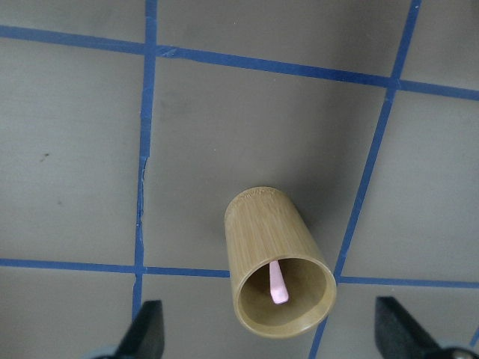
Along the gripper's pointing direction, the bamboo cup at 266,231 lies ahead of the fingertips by 130 mm.
